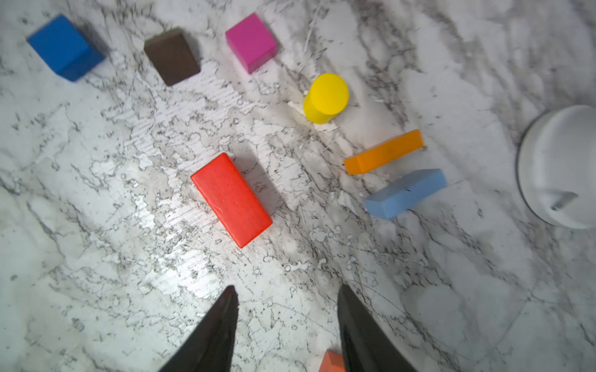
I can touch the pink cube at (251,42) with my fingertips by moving 3 cm to the left, 10 cm up and 13 cm forward.
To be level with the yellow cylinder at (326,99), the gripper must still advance 10 cm.
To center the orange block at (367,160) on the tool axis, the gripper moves 6 cm to the right and 3 cm up.
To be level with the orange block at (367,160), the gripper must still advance 9 cm.
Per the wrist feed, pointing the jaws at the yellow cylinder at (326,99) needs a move up.
